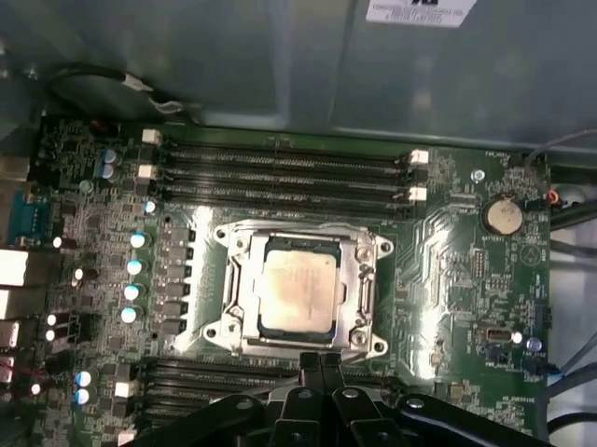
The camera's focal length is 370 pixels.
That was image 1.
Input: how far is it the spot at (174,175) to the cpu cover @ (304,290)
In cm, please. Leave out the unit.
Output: 9.8
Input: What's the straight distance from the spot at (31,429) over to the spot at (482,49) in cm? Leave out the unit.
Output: 28.3
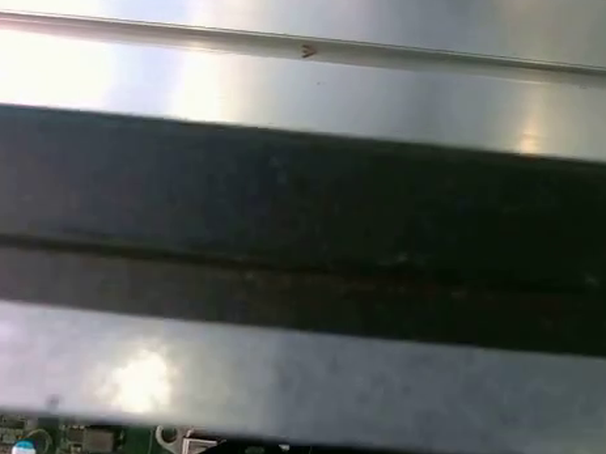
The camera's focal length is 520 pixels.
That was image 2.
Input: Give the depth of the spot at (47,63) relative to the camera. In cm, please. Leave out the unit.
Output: 21.6
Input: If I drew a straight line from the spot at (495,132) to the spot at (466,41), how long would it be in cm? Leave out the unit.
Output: 4.0
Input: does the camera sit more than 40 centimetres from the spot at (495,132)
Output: no
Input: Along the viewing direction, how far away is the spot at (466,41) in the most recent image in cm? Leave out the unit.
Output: 20.9
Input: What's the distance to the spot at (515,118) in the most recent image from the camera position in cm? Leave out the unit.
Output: 20.6
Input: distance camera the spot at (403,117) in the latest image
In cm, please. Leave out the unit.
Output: 21.0
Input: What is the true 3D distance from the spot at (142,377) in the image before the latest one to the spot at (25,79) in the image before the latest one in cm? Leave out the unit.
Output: 15.6
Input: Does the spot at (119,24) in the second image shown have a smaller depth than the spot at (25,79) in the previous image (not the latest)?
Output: no
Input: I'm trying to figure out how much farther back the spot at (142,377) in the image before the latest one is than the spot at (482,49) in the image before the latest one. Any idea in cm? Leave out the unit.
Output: 6.7
